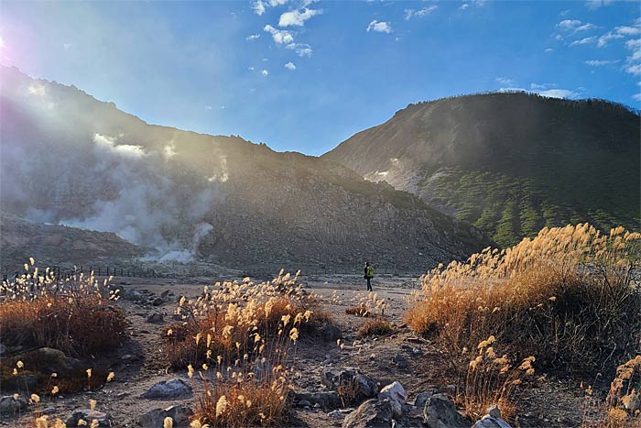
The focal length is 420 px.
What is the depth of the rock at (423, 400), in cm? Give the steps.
Endpoints: (429, 391), (417, 407)
Physical span: about 25.7 cm
Span in pixels = sqrt((429 - 417)^2 + (407 - 391)^2) = 20 px
Depth = focal length * physical span / span in pixels = 420 * 25.7 / 20 = 539.7 cm
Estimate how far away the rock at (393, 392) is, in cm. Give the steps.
Endpoints: (379, 391), (407, 400)
Physical span: about 36.6 cm
Span in pixels = sqrt((407 - 379)^2 + (400 - 391)^2) = 29 px
Depth = focal length * physical span / span in pixels = 420 * 36.6 / 29 = 530.1 cm
